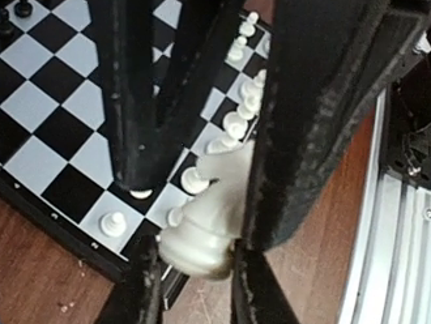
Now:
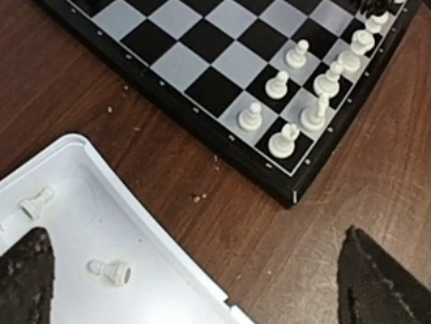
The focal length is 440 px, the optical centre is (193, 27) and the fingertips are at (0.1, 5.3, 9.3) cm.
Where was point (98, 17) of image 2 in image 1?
out of view
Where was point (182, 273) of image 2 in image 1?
out of view
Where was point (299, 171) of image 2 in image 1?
[169, 277]
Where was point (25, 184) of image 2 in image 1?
out of view
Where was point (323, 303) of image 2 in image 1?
out of view
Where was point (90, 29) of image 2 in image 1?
out of view
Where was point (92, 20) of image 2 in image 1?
out of view
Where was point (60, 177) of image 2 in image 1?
out of view
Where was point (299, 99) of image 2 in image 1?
[166, 197]
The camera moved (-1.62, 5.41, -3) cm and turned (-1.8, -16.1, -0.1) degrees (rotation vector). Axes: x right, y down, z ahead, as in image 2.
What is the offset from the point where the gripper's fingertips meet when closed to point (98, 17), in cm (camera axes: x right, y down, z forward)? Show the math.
Match in image 1: out of view, so can't triangulate
Depth by eye ≈ 34.5 cm
Right of the camera = (x − centre x) × depth / focal length = (98 − 193) × 34.5 / 440 = -7.4 cm
Down from the camera = (y − centre y) × depth / focal length = (17 − 27) × 34.5 / 440 = -0.8 cm
From the fingertips = (right, down, depth) − fingertips = (-7.4, -0.8, 34.5) − (0.1, 5.3, 9.3) = (-7.5, -6.1, 25.2) cm
Would closing now pinch that exact spot? no
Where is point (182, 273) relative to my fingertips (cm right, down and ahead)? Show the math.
Match in image 1: out of view, so can't triangulate
Depth by eye ≈ 22.2 cm
Right of the camera ≈ -0.6 cm
Down from the camera ≈ 13.9 cm
From the fingertips = (right, down, depth) − fingertips = (-0.6, 13.9, 22.2) − (0.1, 5.3, 9.3) = (-0.7, 8.6, 12.9) cm
Would closing now pinch that exact spot? no
